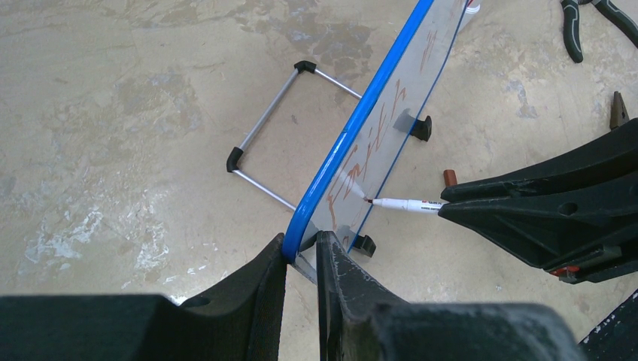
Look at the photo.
the surface at [566, 157] further from lens than the surface at [238, 224]
Reply YES or NO.
Answer:
NO
Say the depth of the surface at [71, 48].
Answer:
about 33.5 cm
Depth reading at the surface at [478, 101]?
Answer:
about 40.4 cm
